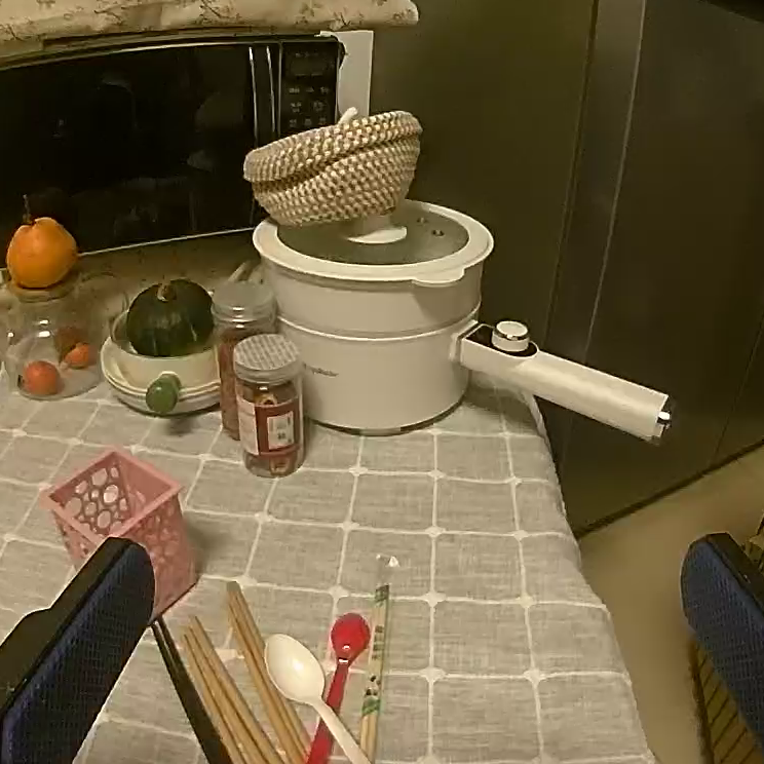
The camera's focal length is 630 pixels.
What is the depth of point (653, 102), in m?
0.57
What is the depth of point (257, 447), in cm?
53.5
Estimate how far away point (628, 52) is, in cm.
54.6
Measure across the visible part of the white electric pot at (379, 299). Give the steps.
Real span ≈ 19.1 cm
Edges: (458, 401), (464, 215)
Apparent span = √((464 - 458)² + (401 - 215)²) = 186 px
